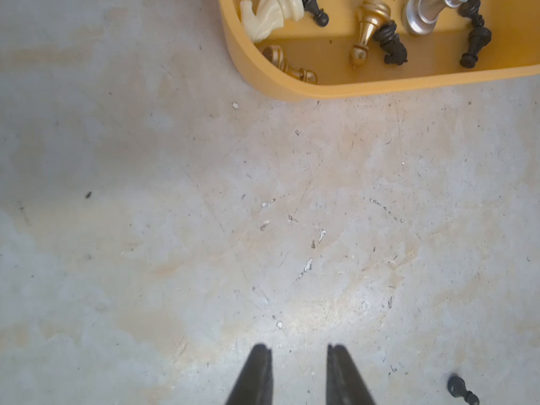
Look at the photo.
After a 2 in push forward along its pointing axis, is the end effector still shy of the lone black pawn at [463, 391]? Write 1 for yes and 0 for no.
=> 1
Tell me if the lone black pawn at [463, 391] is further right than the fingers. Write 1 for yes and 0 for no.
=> 1
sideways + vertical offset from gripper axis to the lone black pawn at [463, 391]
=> 5.7 in right, then 7.1 in down
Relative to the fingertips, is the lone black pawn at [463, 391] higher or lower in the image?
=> lower
